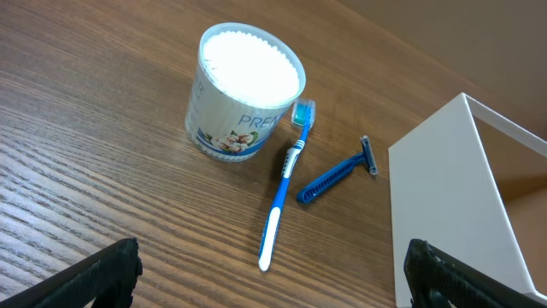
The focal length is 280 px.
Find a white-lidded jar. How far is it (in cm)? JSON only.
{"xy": [231, 122], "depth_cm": 19.8}
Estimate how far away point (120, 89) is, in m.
0.237
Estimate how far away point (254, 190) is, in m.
0.237
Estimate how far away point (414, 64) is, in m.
0.522
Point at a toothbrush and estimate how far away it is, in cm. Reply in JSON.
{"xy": [302, 119], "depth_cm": 29.8}
